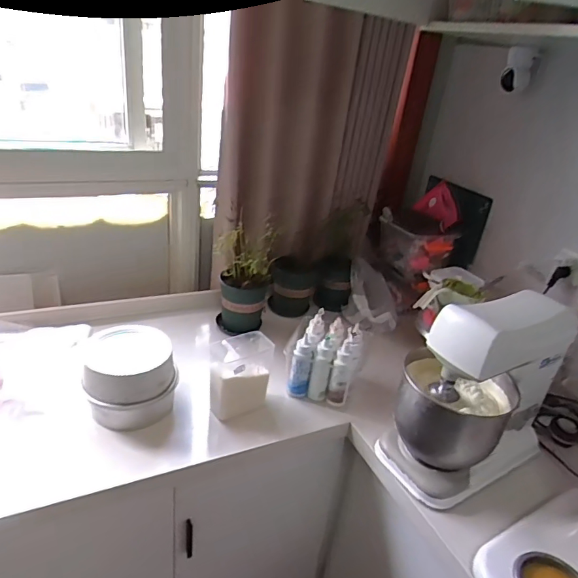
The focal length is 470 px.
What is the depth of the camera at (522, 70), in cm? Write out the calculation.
Edges: (526, 46), (511, 93)
True size ≈ 13.1 cm
Size in pixels = √((526 - 511)² + (93 - 46)²) = 49 px
Depth = focal length × true size / size in pixels = 470 × 13.1 / 49 = 125.7 cm
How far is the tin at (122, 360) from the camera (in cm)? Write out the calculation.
Edges: (83, 366), (175, 366)
True size ≈ 21.1 cm
Size in pixels = 175 - 83 = 92 px
Depth = focal length × true size / size in pixels = 470 × 21.1 / 92 = 107.8 cm
